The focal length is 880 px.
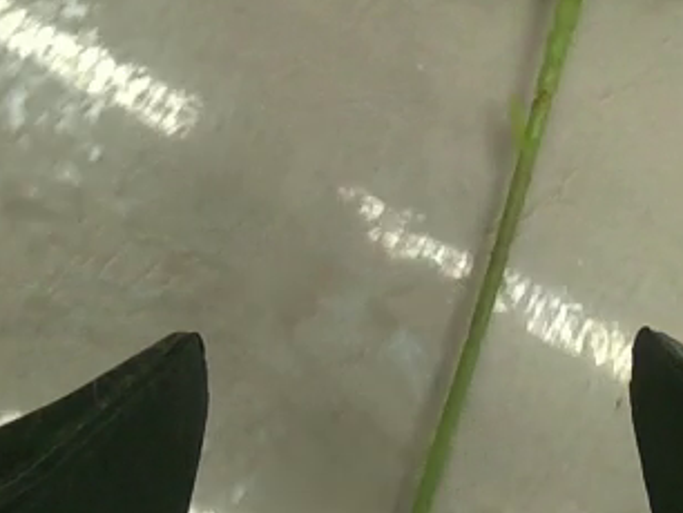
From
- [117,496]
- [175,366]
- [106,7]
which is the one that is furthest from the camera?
[106,7]

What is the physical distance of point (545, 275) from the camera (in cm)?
23.9

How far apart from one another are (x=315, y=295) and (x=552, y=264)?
0.065m

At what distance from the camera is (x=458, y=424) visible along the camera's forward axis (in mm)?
239

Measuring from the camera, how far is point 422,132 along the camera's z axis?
23.7 cm

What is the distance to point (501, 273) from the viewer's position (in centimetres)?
23.8

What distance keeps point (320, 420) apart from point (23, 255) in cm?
8.8

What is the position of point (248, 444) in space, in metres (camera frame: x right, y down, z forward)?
(-0.024, 0.050, 0.237)

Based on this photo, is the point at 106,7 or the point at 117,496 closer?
the point at 117,496

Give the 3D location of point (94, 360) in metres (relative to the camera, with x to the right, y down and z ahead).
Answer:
(-0.064, 0.027, 0.236)

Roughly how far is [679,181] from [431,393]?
9.2 cm

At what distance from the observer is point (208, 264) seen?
0.236 metres

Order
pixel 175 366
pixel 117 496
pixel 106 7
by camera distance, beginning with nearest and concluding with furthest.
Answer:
pixel 117 496 < pixel 175 366 < pixel 106 7

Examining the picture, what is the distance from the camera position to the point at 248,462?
0.238 m

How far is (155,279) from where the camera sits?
0.236 meters

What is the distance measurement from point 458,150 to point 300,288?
0.186 ft

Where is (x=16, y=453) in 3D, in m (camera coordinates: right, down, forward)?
(-0.033, 0.021, 0.095)

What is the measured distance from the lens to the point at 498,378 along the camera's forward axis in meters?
0.239

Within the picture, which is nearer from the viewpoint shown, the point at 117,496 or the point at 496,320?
the point at 117,496

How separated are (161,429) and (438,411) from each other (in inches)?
4.95

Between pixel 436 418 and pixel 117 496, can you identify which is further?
pixel 436 418

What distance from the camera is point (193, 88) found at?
0.235m

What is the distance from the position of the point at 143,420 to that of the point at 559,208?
0.153 m
